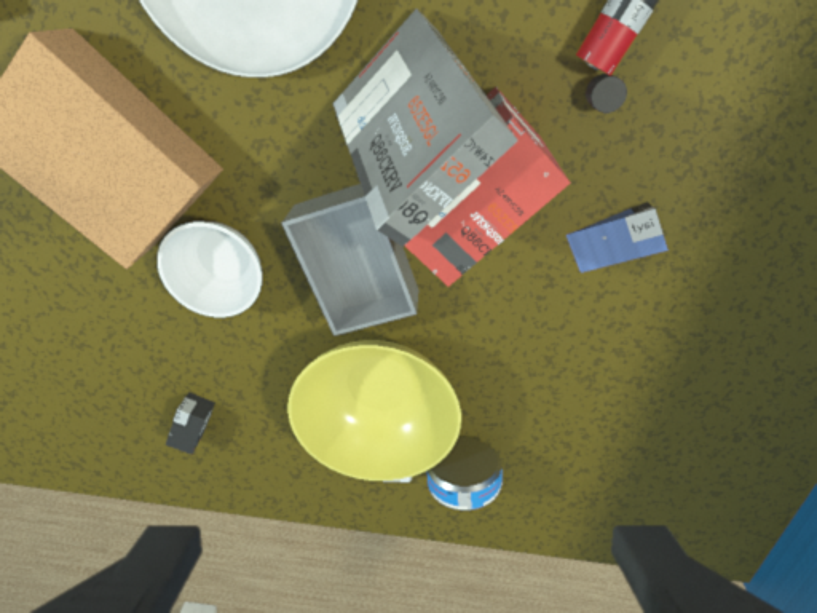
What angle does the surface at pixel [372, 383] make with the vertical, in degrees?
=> 90
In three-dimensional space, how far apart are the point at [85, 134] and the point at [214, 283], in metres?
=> 0.18
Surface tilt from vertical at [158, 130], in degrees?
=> 0
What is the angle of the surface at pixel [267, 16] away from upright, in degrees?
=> 90
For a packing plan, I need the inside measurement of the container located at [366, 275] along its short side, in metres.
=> 0.08
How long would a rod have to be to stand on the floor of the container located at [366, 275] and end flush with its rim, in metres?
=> 0.04
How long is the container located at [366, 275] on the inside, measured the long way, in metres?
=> 0.12
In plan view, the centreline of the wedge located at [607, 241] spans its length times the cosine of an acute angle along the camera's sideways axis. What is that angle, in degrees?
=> 27
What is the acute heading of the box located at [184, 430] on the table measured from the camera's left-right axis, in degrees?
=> 64
